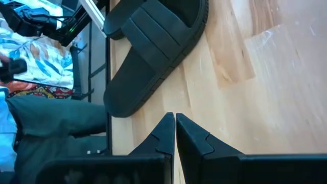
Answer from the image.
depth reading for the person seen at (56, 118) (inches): 26.4
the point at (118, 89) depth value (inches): 12.3
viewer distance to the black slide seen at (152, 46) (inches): 9.2
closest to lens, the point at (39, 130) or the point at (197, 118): point at (197, 118)
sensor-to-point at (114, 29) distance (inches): 14.1
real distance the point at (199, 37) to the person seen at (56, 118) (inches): 26.6
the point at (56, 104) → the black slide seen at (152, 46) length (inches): 25.9
